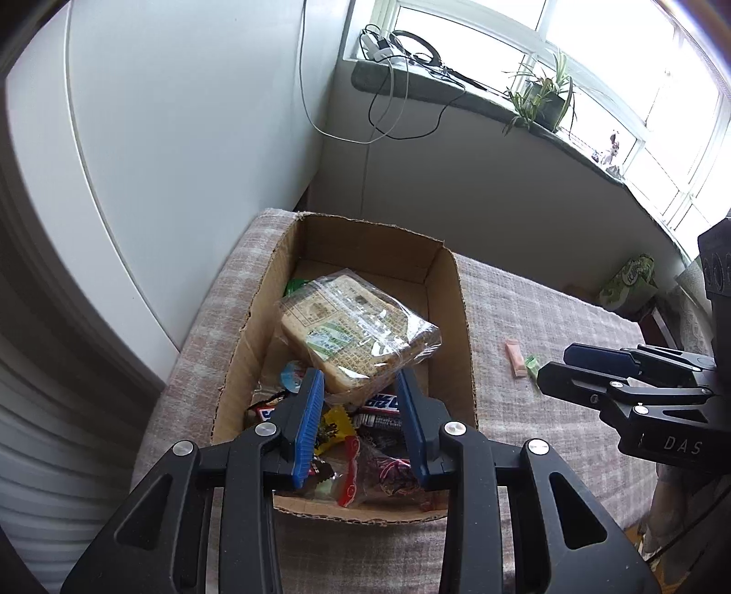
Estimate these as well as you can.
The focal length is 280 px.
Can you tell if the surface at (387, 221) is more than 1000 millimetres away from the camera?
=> No.
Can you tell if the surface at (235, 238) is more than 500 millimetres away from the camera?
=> No.
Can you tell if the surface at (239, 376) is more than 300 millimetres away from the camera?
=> No.
